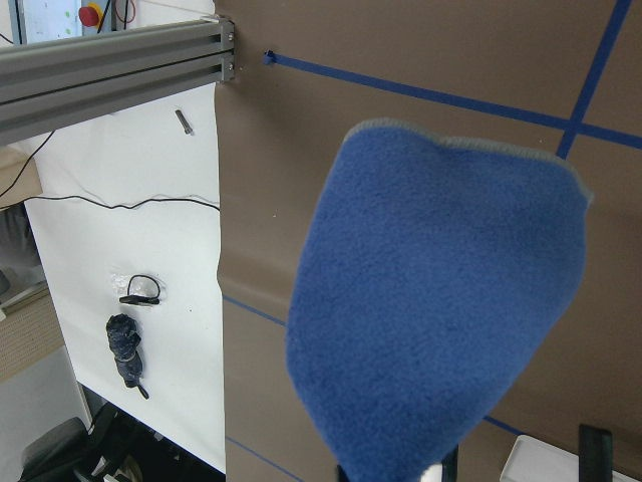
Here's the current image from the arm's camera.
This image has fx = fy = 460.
How much more depth does the spot at pixel (162,125) have than the spot at pixel (608,78)? Measure in inches. Reply in plain English.
From the viewpoint, the spot at pixel (162,125) is farther than the spot at pixel (608,78) by approximately 16.2 inches.

Where along the depth axis is the spot at pixel (118,144), counting from the camera? Measure in inches. Reply in plain English.
The distance from the camera to the spot at pixel (118,144) comes out to 34.7 inches.

Which sits further from the lens, the spot at pixel (566,64) or the spot at pixel (178,294)? Reply in plain English.
Ranking the spot at pixel (178,294) and the spot at pixel (566,64) by depth, the farther comes out as the spot at pixel (178,294).

Estimate how far from the lens the spot at pixel (219,129) is. Measure in inches. Reply in plain English.
Measured from the camera, the spot at pixel (219,129) is 23.9 inches away.

Say the depth of the spot at pixel (184,153). Measure in inches. Reply in plain English.
The spot at pixel (184,153) has a depth from the camera of 31.8 inches.

